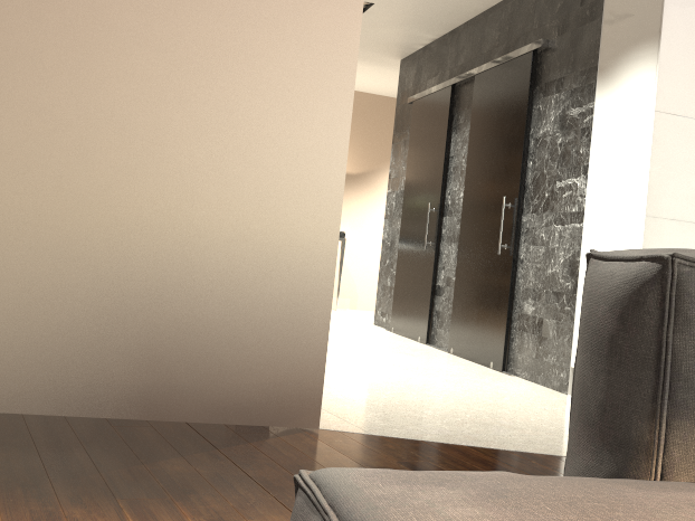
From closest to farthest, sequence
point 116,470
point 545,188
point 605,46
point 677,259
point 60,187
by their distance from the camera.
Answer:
point 677,259 → point 116,470 → point 60,187 → point 605,46 → point 545,188

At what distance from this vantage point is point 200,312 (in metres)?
3.46

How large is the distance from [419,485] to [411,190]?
7.30 metres

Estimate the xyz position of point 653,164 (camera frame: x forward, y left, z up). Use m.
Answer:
(4.63, -1.47, 0.46)

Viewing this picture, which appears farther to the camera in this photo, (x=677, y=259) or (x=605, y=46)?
(x=605, y=46)

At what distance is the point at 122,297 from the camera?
11.2ft

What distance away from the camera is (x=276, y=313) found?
3.52m

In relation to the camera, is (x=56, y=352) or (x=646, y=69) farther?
(x=646, y=69)

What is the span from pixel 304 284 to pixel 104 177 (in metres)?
0.78

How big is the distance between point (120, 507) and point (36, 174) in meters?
1.40

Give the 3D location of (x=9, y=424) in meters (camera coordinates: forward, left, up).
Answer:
(3.16, 1.05, -0.51)

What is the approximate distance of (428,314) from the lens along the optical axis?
7522 millimetres

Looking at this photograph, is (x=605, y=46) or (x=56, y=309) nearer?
(x=56, y=309)

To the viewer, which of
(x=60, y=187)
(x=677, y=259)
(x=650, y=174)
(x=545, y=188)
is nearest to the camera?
(x=677, y=259)

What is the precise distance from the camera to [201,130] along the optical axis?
344 centimetres

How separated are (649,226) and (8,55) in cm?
294

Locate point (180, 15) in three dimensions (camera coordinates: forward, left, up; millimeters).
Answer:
(3413, 576, 850)

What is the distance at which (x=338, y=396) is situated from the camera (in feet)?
14.4

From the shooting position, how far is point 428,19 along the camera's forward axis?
7516mm

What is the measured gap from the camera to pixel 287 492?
2.61m

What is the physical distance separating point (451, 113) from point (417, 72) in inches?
48.3

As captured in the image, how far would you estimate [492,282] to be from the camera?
249 inches

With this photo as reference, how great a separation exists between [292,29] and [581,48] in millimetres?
2483
